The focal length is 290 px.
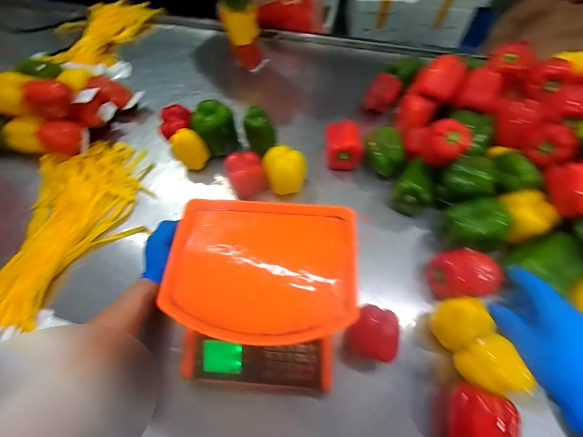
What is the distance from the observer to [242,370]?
463mm

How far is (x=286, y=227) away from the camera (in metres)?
0.512

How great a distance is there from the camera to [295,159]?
62.0 cm

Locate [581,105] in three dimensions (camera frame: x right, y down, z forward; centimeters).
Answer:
(54.5, -21.3, 55.2)

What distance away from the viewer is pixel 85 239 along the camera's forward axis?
59.6 cm

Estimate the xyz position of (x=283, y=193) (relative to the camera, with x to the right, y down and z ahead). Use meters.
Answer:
(-0.018, -0.055, 0.651)

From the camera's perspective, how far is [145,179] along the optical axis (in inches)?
26.80

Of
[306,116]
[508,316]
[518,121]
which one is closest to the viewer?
[508,316]

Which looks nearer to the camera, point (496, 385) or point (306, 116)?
point (496, 385)

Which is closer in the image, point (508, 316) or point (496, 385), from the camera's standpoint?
point (508, 316)

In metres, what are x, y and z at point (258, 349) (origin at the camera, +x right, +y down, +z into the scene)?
(-0.051, 0.202, 0.450)

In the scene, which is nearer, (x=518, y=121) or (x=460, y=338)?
(x=460, y=338)

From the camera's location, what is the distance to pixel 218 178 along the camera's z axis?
0.687 m

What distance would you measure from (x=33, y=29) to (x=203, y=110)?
2.301 feet

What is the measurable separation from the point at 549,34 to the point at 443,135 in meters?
0.555

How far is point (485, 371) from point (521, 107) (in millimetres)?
507

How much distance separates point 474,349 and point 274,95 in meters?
0.757

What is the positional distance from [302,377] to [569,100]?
0.708 m

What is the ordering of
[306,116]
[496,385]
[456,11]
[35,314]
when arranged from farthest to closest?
[456,11] > [306,116] > [35,314] > [496,385]

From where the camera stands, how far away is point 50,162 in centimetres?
68.1

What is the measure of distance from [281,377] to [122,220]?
457 mm

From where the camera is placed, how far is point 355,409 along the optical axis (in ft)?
1.560

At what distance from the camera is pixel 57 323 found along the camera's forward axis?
1.747 ft
